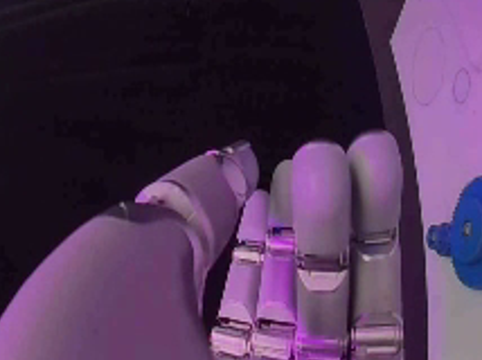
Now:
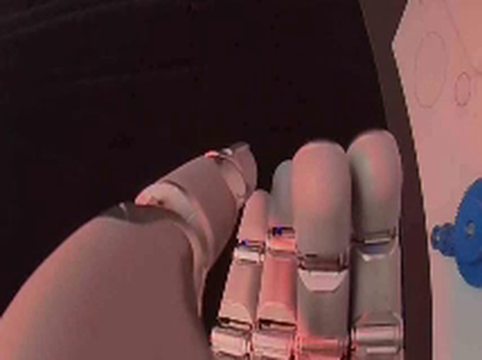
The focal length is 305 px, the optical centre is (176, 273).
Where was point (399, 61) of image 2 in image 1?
[397, 58]
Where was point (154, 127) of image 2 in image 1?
[151, 121]
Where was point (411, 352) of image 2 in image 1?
[410, 352]
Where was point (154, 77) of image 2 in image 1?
[152, 72]
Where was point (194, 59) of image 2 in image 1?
[193, 54]
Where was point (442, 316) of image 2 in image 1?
[437, 317]
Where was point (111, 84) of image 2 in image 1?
[109, 78]
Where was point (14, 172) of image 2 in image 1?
[11, 165]
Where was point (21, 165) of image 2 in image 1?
[17, 158]
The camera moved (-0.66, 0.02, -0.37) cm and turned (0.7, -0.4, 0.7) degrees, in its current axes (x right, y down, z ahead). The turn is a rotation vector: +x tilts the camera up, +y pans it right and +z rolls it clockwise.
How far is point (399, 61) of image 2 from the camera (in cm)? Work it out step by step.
Match in image 1: (397, 58)
Lens distortion: too large to triangulate
Estimated depth ≈ 26.8 cm
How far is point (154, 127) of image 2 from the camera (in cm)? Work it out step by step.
Match in image 1: (151, 121)
Lens distortion: too large to triangulate
Estimated depth ≈ 81.5 cm
